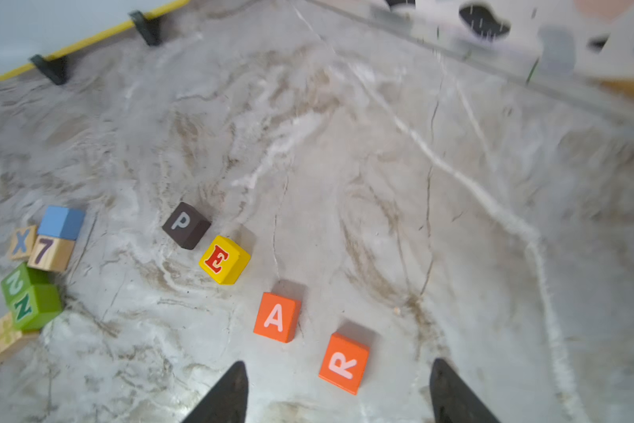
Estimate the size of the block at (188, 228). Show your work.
True size ≈ 3.4 cm
Endpoints: (170, 214), (201, 237)
Size in pixels = √((201 − 170)² + (237 − 214)²) = 39 px
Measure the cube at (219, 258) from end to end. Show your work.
True size ≈ 3.3 cm
Endpoints: (207, 250), (240, 272)
Size in pixels = √((240 − 207)² + (272 − 250)²) = 40 px
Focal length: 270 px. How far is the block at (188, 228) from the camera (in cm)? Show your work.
Distance = focal length × true size ÷ size in pixels = 270 × 3.4 ÷ 39 = 23.5 cm
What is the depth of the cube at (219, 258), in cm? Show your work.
Distance = focal length × true size ÷ size in pixels = 270 × 3.3 ÷ 40 = 22.3 cm
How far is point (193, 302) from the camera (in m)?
0.236
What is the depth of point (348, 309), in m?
0.211
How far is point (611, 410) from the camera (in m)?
0.168
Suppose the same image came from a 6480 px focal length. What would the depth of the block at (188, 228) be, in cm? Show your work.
Distance = focal length × true size ÷ size in pixels = 6480 × 3.4 ÷ 39 = 564.9 cm
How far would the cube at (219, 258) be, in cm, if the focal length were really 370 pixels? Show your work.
Distance = focal length × true size ÷ size in pixels = 370 × 3.3 ÷ 40 = 30.5 cm
